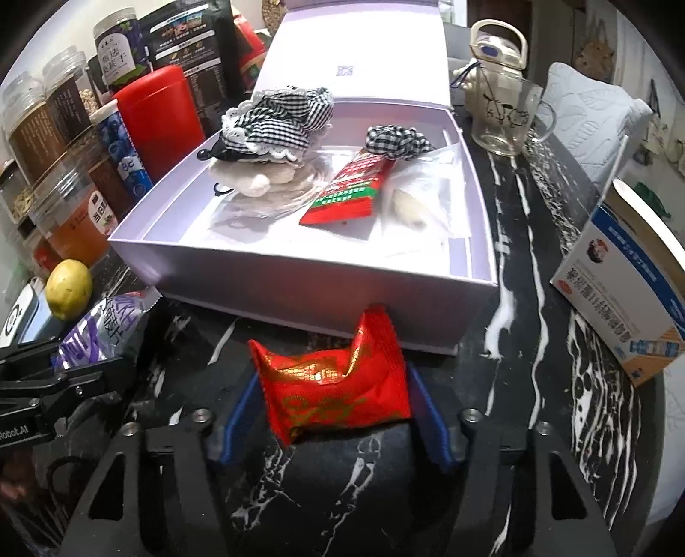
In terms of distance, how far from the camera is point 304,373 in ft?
0.31

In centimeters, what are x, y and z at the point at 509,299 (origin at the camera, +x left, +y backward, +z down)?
(-10.9, -14.1, 0.4)

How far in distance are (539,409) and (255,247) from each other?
207 mm

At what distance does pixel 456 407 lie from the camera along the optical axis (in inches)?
3.05

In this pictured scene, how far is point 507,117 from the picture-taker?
204 mm

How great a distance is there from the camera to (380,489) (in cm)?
9.2

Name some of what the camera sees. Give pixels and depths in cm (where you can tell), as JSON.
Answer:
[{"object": "translucent bag", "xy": [424, 202], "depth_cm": 14.4}, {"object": "red foil packet", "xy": [334, 386], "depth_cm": 9.2}, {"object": "glass mug", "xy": [505, 116]}, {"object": "red canister", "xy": [159, 112], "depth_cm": 18.3}]

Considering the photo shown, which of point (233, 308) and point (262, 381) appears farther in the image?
point (233, 308)

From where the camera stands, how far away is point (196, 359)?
5.38 inches

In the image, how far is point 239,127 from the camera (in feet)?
0.46

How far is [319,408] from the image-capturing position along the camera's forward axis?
0.09 metres

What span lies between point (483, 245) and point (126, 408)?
22.0 cm

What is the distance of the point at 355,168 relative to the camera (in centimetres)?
19.9

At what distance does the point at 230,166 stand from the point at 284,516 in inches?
8.49

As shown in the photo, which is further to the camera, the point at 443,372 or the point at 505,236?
the point at 505,236

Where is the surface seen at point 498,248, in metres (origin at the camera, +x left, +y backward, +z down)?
(-0.118, -0.165, -0.032)

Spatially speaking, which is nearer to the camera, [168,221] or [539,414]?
[539,414]

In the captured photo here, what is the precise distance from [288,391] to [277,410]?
12 millimetres
